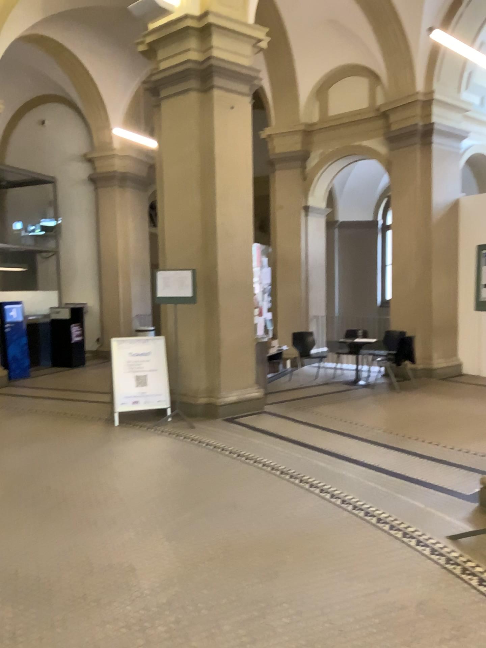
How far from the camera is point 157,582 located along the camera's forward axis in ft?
9.51

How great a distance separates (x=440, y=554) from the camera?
3.14m

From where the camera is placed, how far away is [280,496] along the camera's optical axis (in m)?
4.05

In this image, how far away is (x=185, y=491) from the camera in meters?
4.15

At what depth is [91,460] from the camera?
488 centimetres

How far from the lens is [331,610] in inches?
104

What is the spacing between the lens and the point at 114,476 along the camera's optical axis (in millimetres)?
4500

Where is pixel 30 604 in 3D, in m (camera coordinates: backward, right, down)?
(-2.72, -1.07, 1.42)

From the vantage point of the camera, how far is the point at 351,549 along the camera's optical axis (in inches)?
127

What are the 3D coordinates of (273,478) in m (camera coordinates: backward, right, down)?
(-4.42, 0.24, 1.27)

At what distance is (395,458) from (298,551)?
196 centimetres

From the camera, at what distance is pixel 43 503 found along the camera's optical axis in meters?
3.96

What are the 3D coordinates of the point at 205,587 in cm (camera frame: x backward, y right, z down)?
(-285, -20, 139)

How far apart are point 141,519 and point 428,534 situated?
6.11ft
